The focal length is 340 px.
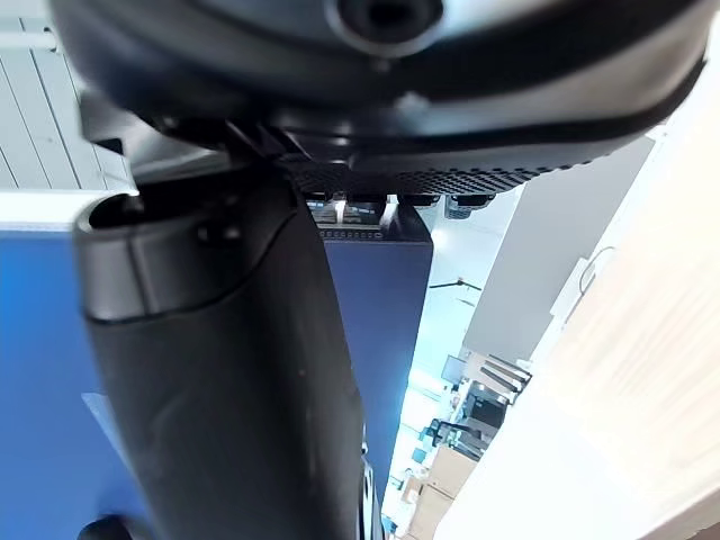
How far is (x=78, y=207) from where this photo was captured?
0.399ft

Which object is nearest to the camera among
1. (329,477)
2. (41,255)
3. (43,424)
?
(329,477)

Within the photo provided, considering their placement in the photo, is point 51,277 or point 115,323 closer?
point 115,323

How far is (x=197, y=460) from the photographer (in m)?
0.064

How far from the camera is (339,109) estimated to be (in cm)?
5.6

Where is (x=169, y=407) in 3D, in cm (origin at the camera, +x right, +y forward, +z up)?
(-3.6, 6.2, -2.4)

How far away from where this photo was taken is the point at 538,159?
7.0cm

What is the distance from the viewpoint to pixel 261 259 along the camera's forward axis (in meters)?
0.063

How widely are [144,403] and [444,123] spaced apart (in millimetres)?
74

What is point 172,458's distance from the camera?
63mm

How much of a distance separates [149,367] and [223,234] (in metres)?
0.027

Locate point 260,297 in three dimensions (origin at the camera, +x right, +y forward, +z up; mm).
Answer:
(-20, 64, -4)

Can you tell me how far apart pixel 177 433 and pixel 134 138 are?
54 mm

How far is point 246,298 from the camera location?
0.062m

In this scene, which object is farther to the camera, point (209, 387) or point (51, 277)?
point (51, 277)

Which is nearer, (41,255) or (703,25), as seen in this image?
(703,25)

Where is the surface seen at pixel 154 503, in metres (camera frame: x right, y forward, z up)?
(-0.040, 0.065, -0.043)

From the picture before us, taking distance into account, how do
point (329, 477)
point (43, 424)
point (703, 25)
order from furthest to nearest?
point (43, 424)
point (329, 477)
point (703, 25)

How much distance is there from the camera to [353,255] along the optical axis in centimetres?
8.6

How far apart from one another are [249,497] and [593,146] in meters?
0.095

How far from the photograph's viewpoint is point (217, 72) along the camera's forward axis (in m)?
0.054

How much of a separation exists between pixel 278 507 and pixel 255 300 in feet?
0.141

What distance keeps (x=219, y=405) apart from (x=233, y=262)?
2.6cm
